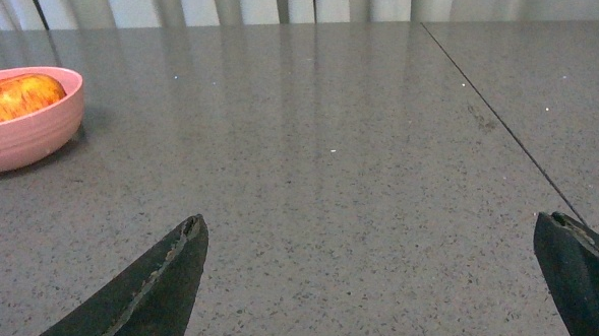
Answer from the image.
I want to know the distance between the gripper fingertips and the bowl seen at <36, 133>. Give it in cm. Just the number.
32.3
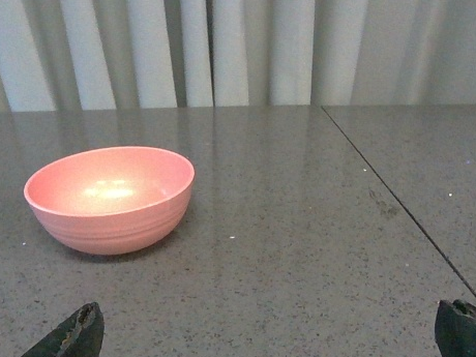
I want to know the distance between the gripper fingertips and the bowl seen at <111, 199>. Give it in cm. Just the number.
32.4
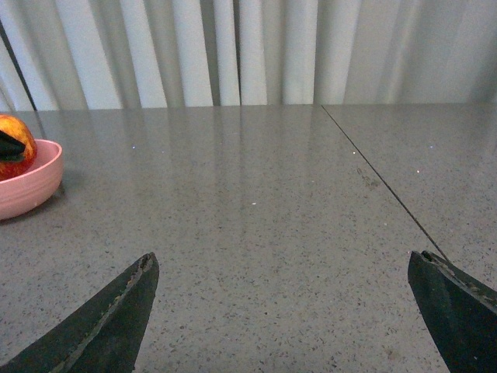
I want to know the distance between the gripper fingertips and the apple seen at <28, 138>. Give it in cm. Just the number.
37.8
